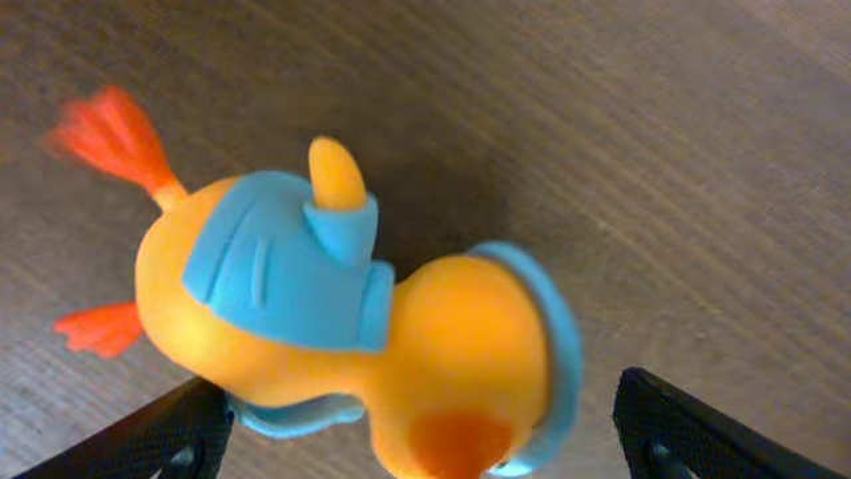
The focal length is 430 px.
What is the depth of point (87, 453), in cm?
6.1
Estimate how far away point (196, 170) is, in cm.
13.6
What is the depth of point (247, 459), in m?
0.127
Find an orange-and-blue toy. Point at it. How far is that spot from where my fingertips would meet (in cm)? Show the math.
Where the fingertips would meet: pixel (423, 393), depth ≈ 9.5 cm
Orange-and-blue toy: pixel (270, 306), depth ≈ 8.3 cm
Forward = object depth - fingertip depth = 8.3 - 9.5 = -1.2 cm
Right of the fingertips ≈ -2.9 cm
Down from the fingertips ≈ -2.1 cm
Distance = sqrt(forward^2 + right^2 + down^2) = sqrt((-1.2)^2 + (-2.9)^2 + (-2.1)^2) = 3.8 cm
